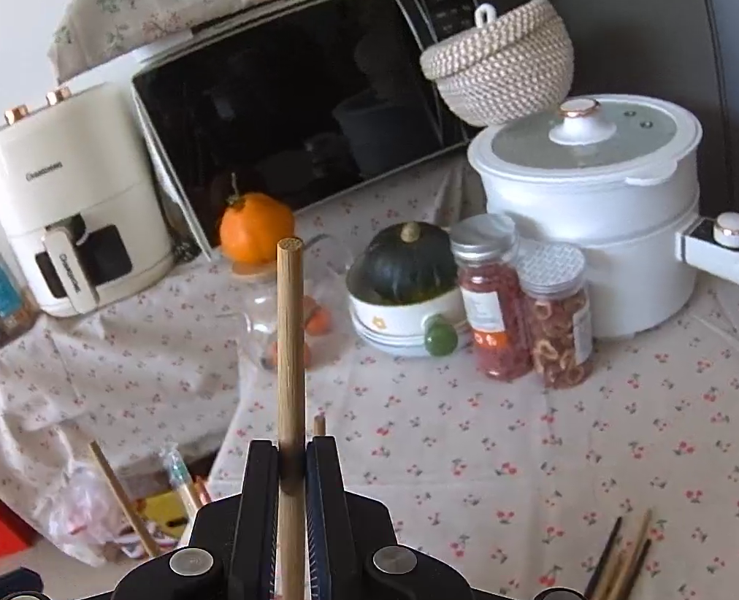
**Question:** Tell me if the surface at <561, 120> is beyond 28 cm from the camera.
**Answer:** Yes

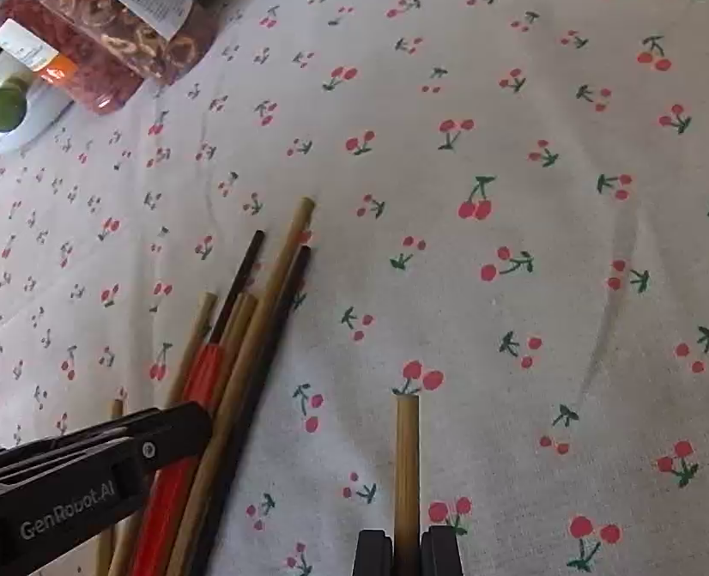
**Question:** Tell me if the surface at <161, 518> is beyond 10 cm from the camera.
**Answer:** Yes

